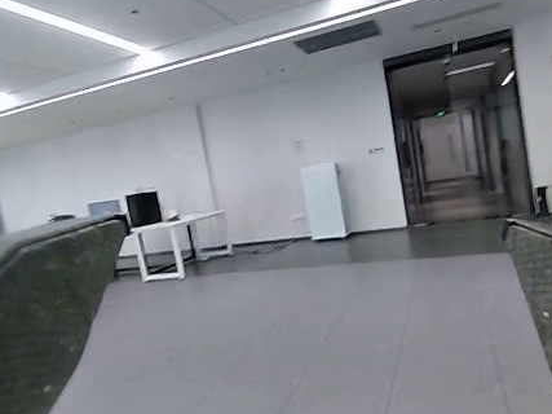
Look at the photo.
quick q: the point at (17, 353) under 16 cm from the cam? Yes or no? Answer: yes
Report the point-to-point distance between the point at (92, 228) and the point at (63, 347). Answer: 2.4 cm
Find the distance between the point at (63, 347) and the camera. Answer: 8.5 cm
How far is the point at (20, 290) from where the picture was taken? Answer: 7.6 cm
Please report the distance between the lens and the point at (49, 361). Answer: 8.2 cm
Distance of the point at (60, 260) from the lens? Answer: 8.1 cm
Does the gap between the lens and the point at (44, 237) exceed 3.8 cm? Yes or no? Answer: yes
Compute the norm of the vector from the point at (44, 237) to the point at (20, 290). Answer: 1.0 cm
